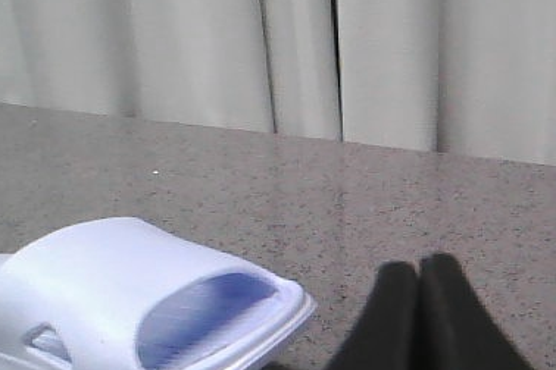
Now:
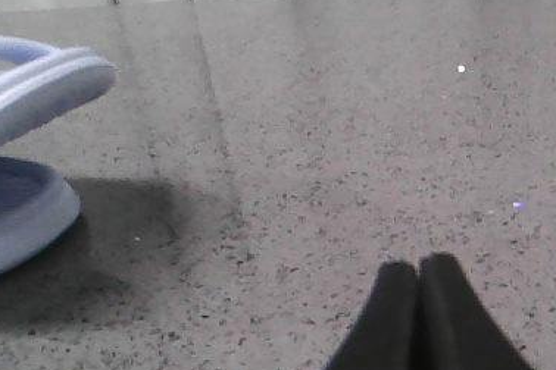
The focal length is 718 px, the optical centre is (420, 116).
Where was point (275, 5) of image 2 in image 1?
[417, 158]
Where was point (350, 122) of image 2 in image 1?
hidden
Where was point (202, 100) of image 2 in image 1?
[353, 276]
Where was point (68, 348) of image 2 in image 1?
out of view
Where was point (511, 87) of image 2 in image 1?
out of view
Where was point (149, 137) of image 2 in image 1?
hidden
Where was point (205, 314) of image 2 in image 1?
out of view
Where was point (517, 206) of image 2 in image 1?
out of view
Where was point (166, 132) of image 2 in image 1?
[323, 311]
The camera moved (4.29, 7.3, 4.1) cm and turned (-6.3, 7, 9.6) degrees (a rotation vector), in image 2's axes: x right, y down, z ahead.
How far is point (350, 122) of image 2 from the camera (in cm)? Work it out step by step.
Same point in image 1: hidden, so can't triangulate
Depth by eye ≈ 38.0 cm
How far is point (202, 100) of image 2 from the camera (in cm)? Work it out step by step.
Same point in image 1: (353, 276)
Lens distortion: small
Corrected for the turn = (353, 276) rotated by (6.3, -7, -9.6) degrees = (287, 213)
Shift in y = 213 − 100 = 113 px
Pixels from centre = 213 − 116 = 97 px
Depth = (focal length × move down − pixels from centre × move ahead) / shift = (718 × 7.3 − 97 × 4.1) / 113 = (5241.4 − 397.7) / 113 = 4843.7 / 113 = 42.9 cm
